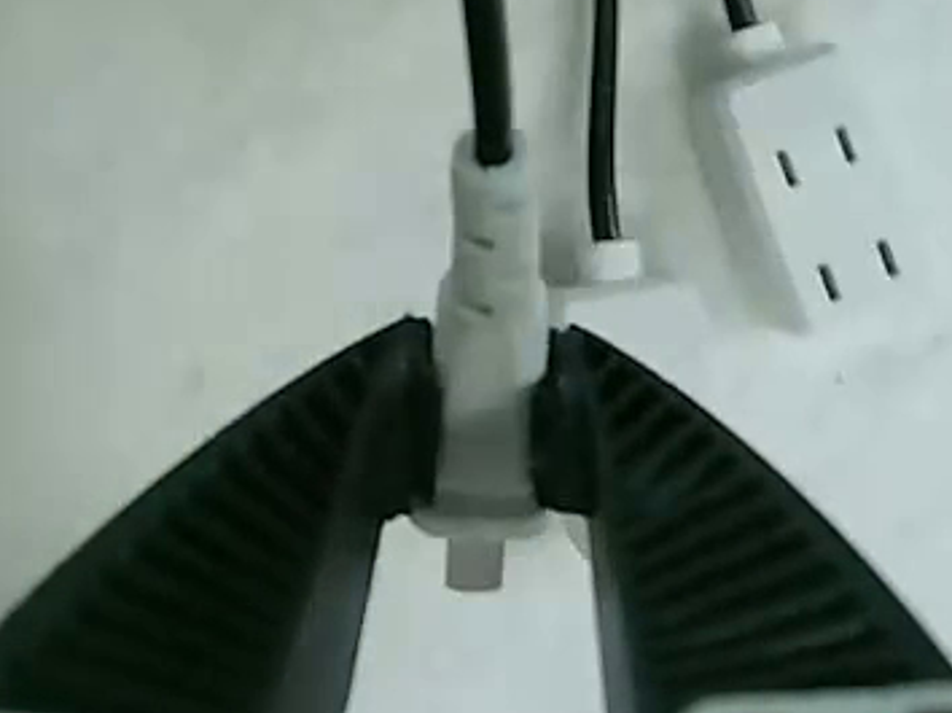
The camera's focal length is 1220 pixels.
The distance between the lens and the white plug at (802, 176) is 21.6 centimeters.
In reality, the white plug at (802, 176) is 2.9 centimeters wide.
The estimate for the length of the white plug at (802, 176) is 5.5 centimeters.
